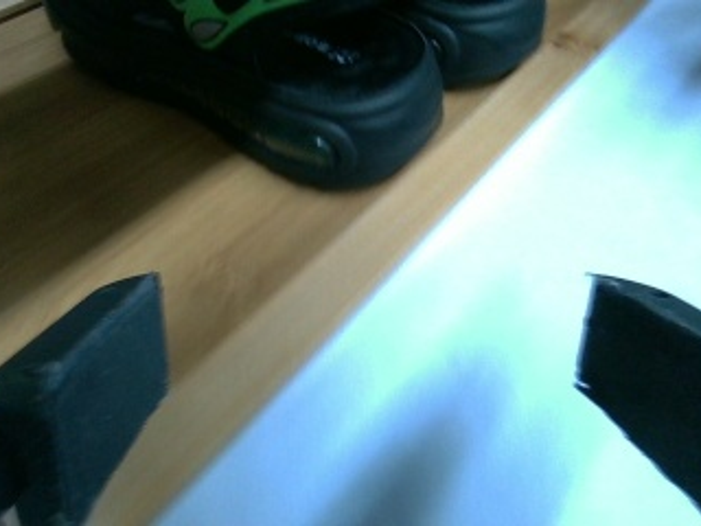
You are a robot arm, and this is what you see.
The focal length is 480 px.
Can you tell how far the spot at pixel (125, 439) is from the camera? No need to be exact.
8 centimeters

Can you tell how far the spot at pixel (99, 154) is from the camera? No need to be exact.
17 centimeters

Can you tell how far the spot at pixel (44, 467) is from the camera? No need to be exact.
6 centimeters

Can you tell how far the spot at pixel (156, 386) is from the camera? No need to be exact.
9 centimeters

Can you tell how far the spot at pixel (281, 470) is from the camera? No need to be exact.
13 centimeters

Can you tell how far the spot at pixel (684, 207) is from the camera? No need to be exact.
19 centimeters

